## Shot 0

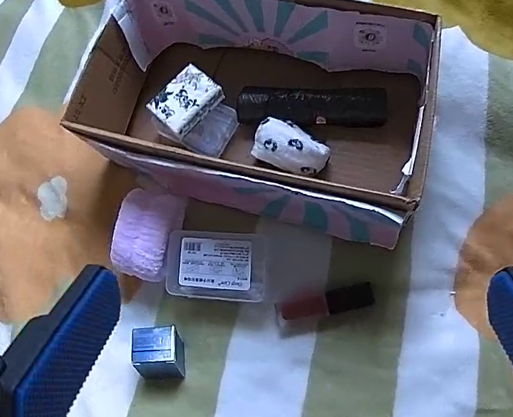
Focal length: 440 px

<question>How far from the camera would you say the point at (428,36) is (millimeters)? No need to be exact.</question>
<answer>339 mm.</answer>
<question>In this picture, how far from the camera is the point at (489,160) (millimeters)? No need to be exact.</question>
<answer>378 mm.</answer>
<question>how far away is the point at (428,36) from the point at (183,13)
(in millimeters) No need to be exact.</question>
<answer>251 mm.</answer>
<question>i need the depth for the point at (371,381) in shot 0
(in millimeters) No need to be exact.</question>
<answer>337 mm.</answer>
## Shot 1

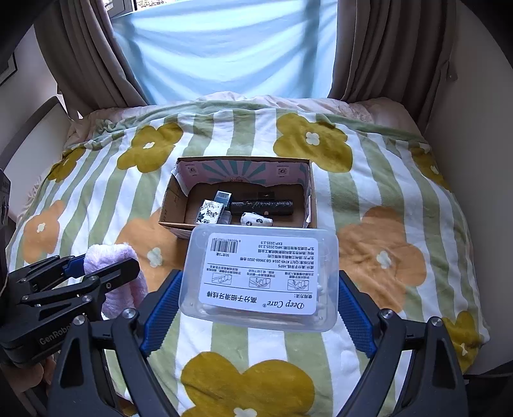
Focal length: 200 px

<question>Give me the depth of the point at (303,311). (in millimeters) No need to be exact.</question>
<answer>86 mm.</answer>
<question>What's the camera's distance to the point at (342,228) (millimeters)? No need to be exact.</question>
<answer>448 mm.</answer>
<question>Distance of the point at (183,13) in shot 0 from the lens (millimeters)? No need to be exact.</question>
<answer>422 mm.</answer>
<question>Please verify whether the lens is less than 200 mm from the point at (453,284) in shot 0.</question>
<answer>No.</answer>
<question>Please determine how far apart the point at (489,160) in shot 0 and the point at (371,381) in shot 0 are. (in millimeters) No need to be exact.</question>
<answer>234 mm.</answer>
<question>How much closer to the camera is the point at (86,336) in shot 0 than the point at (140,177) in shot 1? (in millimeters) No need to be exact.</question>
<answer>426 mm.</answer>
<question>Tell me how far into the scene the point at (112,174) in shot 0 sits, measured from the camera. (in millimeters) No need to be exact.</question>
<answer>455 mm.</answer>
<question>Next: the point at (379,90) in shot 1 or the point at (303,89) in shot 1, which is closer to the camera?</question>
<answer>The point at (379,90) in shot 1.</answer>
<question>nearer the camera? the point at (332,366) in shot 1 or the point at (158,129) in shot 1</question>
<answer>The point at (332,366) in shot 1.</answer>
